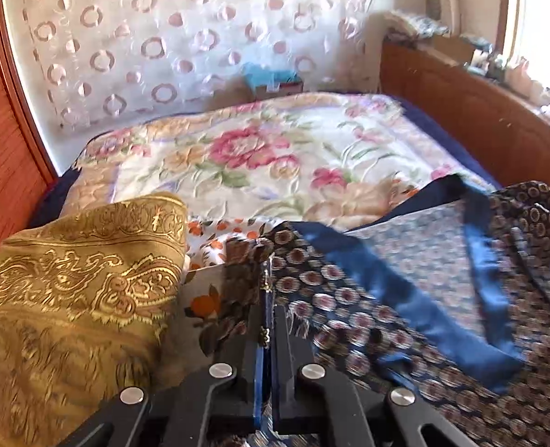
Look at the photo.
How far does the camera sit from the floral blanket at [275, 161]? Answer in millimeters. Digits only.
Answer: 836
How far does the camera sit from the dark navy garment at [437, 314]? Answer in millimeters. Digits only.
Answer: 198
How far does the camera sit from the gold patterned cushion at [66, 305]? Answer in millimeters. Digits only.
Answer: 127
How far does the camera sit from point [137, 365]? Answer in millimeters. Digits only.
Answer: 117
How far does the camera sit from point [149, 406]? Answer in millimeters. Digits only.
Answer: 61
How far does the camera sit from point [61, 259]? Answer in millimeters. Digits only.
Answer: 156
